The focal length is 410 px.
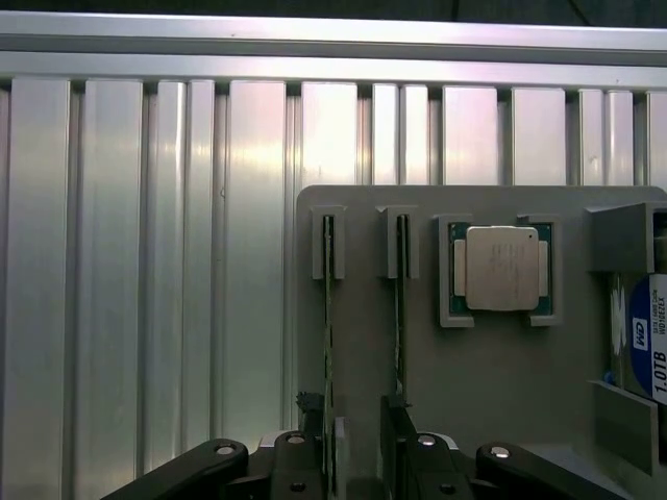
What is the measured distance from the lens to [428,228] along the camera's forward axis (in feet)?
0.721

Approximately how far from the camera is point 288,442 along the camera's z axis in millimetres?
109

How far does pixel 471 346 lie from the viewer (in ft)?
0.716

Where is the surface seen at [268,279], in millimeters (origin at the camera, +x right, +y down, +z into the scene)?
(-35, 14, 226)

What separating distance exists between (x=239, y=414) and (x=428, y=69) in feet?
0.722

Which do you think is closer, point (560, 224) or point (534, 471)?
point (534, 471)

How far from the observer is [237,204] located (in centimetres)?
22.6

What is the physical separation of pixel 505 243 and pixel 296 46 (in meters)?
0.158

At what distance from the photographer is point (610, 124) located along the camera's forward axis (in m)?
0.234

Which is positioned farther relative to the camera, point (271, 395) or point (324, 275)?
point (271, 395)

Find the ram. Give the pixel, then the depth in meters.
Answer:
(398, 314), 0.207 meters

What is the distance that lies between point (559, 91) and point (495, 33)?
0.162ft

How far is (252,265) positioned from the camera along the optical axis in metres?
0.226

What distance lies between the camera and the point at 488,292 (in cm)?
20.7

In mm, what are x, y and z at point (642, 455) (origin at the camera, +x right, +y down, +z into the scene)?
(145, 94, 190)

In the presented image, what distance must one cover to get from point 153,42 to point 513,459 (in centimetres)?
25.8

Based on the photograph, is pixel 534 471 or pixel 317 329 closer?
pixel 534 471

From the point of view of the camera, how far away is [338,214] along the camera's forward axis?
19.7 cm
